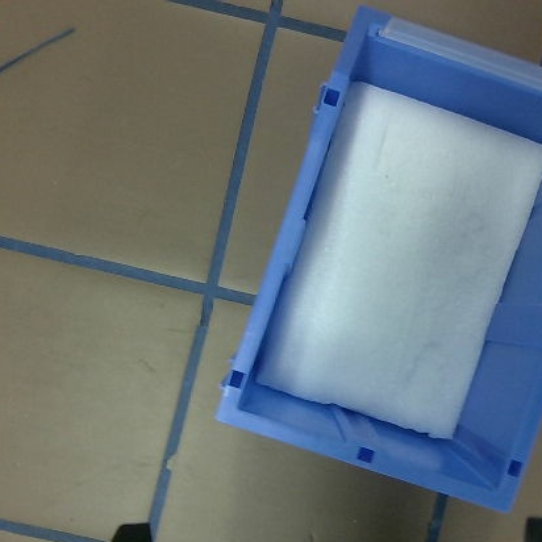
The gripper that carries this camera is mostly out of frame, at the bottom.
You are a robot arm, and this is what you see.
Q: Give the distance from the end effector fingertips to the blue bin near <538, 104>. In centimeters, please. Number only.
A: 42.2
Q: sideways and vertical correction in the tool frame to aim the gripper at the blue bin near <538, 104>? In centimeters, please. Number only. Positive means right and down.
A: [17.9, -18.6]
